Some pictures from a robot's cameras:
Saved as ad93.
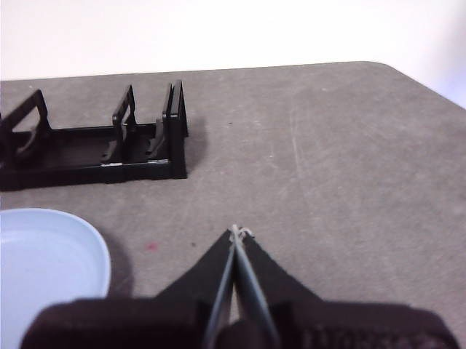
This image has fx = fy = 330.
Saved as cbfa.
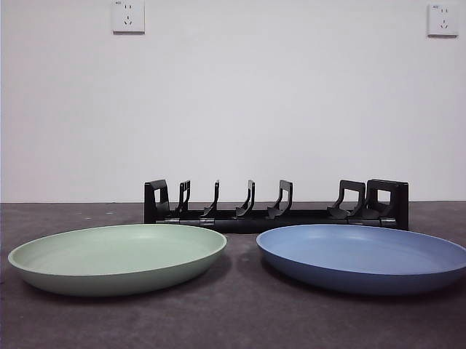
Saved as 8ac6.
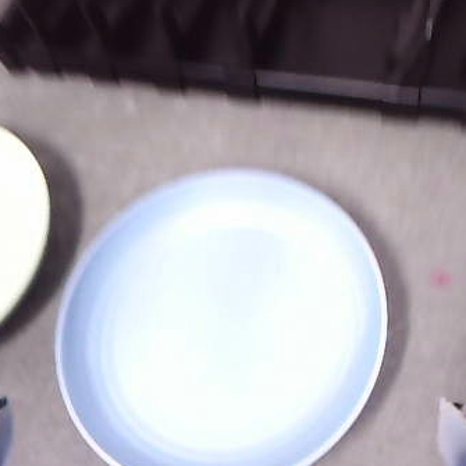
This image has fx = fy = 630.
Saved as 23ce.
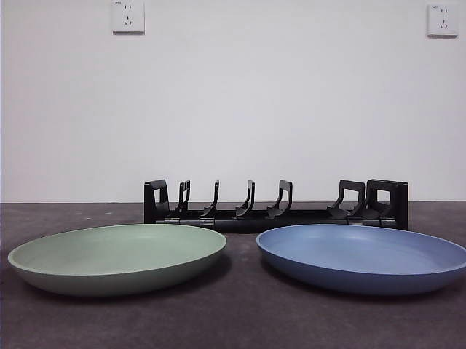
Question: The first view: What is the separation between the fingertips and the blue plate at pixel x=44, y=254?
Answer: 22.6 cm.

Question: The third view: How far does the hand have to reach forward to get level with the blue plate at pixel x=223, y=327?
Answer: 23.8 cm.

